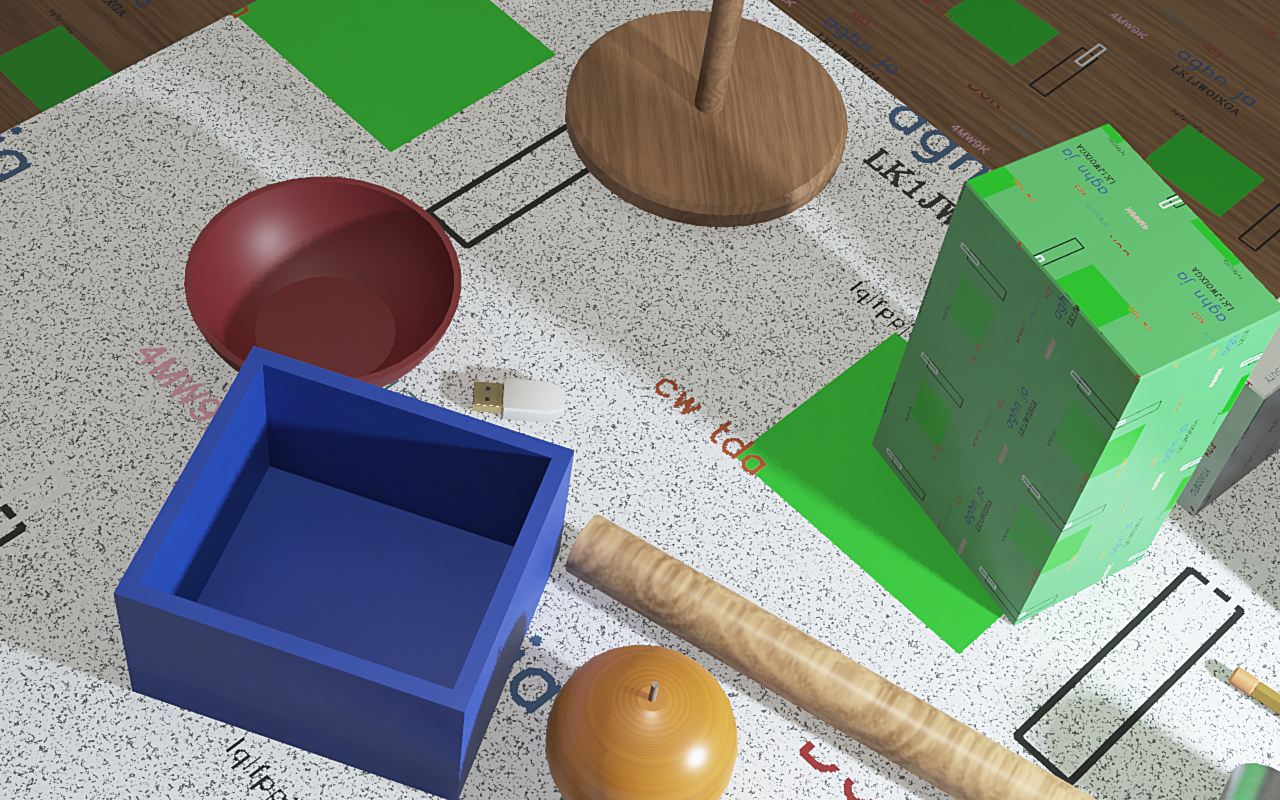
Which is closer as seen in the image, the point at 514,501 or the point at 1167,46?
the point at 514,501

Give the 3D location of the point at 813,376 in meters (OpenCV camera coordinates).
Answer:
(0.072, -0.010, 0.836)

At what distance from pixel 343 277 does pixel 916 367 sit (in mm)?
242

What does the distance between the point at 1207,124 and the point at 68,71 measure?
1.201m

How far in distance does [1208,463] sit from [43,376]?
462mm

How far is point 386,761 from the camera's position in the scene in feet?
2.283

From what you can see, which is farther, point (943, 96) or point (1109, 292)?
point (943, 96)

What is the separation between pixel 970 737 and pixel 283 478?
0.277 meters

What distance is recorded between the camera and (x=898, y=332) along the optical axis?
0.855 m

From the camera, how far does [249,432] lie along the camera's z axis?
73.5cm

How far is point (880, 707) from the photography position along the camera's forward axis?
71.7cm

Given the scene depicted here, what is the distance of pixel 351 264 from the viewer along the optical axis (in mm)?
834

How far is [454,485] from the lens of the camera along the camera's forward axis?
0.746 metres

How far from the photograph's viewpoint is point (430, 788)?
70.2 centimetres

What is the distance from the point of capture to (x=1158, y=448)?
0.707 m

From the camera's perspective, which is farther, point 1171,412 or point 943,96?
point 943,96

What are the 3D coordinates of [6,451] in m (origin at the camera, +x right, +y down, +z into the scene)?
(-0.244, 0.020, 0.770)
